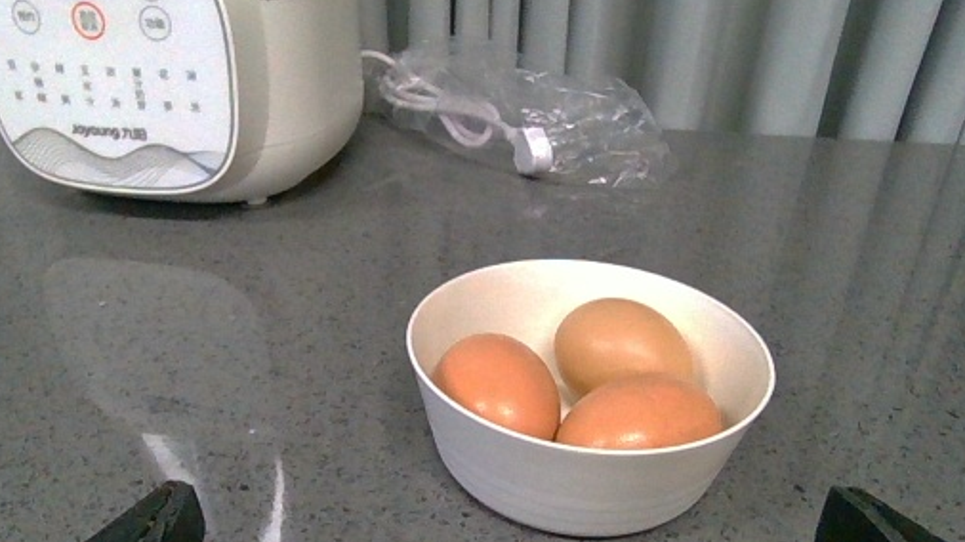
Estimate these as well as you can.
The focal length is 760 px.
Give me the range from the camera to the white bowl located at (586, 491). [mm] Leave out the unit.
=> 214
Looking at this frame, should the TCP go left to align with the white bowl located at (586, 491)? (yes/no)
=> no
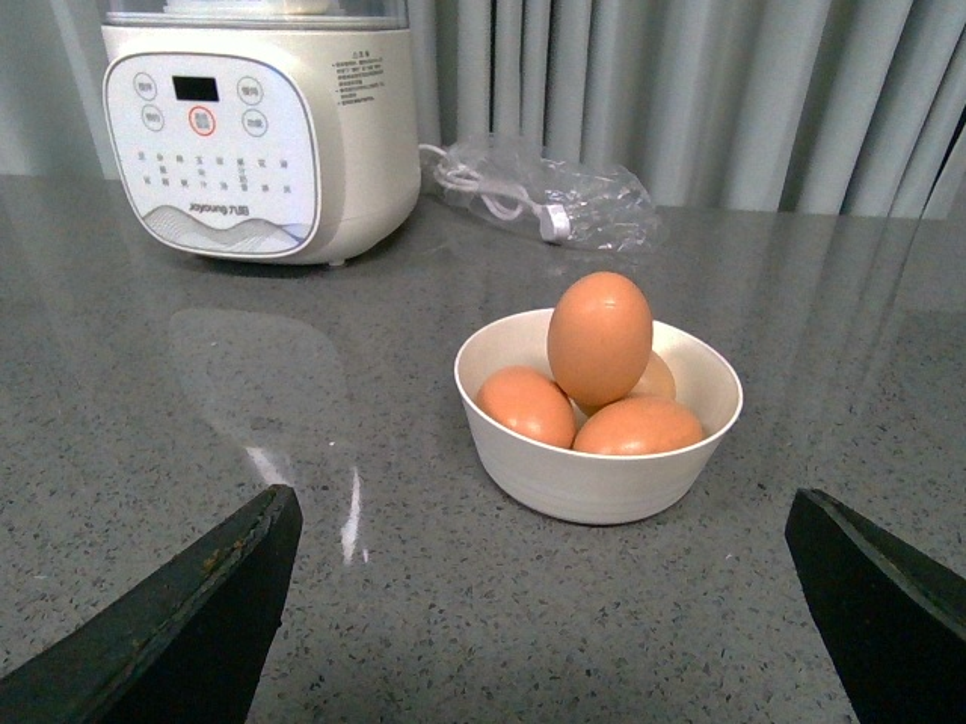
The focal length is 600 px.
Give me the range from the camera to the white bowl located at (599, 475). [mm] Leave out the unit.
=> 210
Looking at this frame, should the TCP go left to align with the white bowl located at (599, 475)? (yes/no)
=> no
